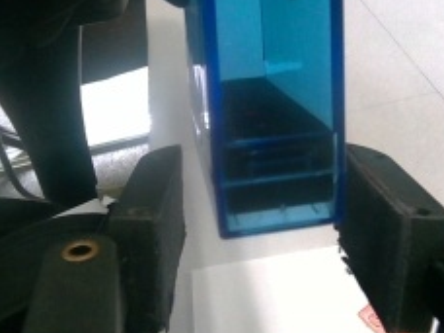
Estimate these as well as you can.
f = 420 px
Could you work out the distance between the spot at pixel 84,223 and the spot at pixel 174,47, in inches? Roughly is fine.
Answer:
7 inches
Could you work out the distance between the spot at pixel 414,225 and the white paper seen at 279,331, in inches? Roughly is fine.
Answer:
5 inches
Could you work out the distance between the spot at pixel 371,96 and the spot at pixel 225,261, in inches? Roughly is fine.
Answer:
6 inches
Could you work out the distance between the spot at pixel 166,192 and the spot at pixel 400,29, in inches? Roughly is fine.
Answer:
12 inches
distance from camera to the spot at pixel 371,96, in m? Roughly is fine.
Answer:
0.29 meters
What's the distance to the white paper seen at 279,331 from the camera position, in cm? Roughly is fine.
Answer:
19 centimeters
